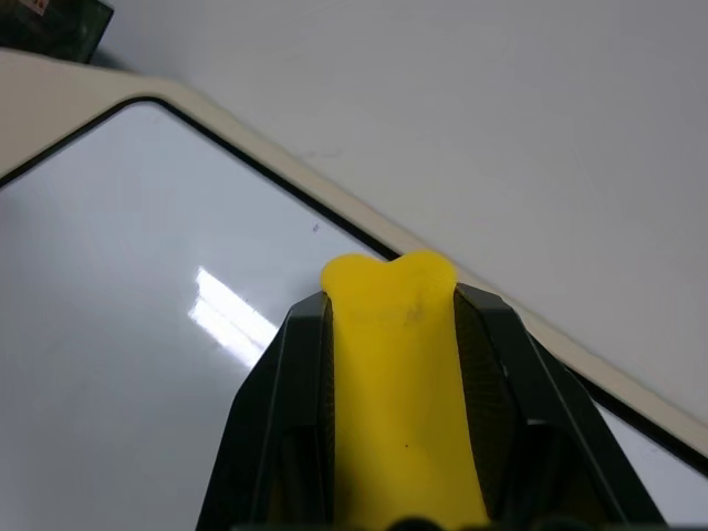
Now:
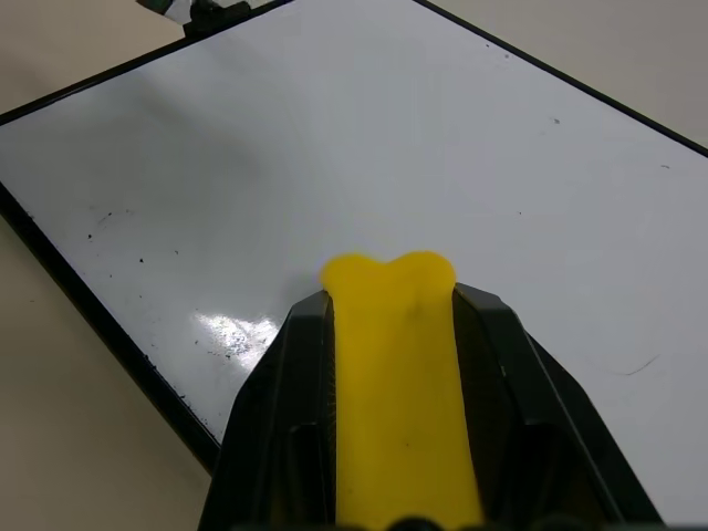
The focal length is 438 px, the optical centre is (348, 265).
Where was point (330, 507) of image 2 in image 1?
on the gripper
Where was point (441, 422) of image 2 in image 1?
moved
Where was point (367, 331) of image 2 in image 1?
moved
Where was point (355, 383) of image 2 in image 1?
moved
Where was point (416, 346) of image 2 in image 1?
moved
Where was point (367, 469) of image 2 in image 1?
moved
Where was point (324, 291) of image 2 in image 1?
on the gripper
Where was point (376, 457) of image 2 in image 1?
moved
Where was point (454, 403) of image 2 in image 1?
moved
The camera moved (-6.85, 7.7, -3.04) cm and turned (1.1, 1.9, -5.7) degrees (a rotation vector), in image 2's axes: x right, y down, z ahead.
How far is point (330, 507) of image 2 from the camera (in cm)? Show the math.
In image 1: it moves with the camera, so can't triangulate
Estimated depth ~ 6.6 cm
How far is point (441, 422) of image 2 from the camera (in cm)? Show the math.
In image 1: it moved, so can't triangulate
Estimated depth ~ 8.3 cm
